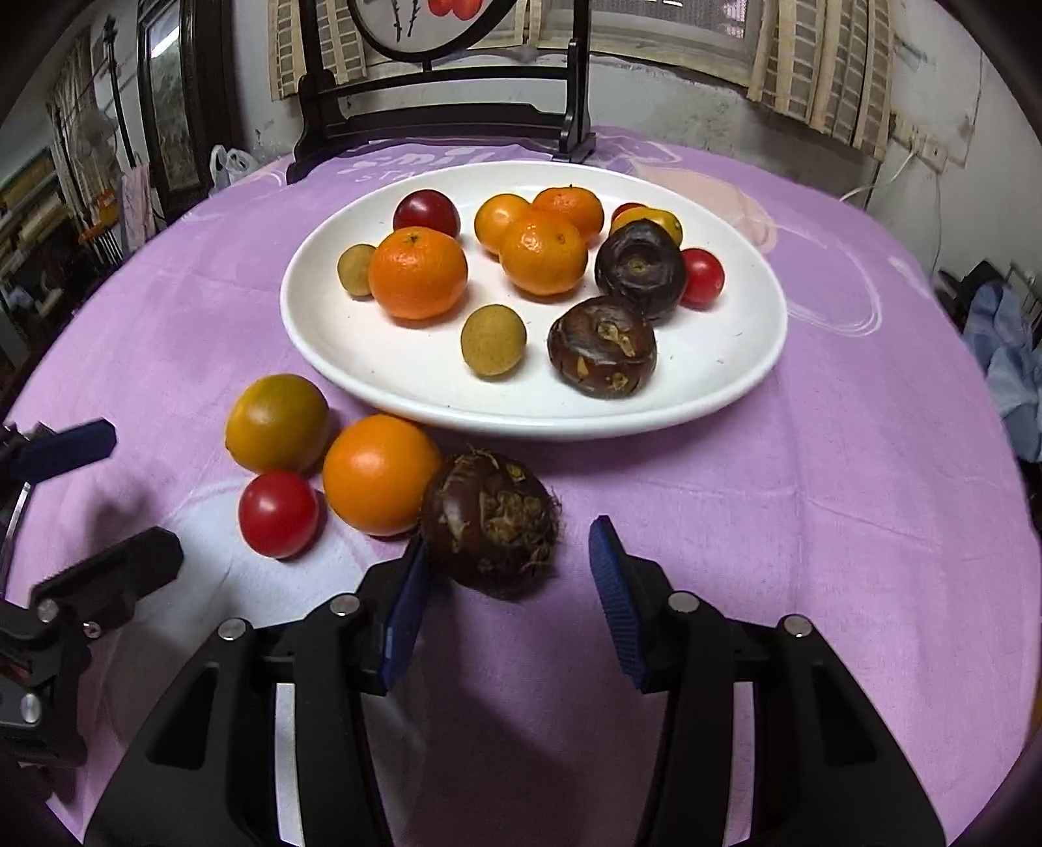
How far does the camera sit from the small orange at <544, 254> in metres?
Approx. 0.170 meters.
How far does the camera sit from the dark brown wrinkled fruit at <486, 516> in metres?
Approx. 0.100 meters.
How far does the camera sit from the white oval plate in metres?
Approx. 0.164 meters.
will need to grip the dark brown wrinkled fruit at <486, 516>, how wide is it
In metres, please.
Approx. 0.038 meters.
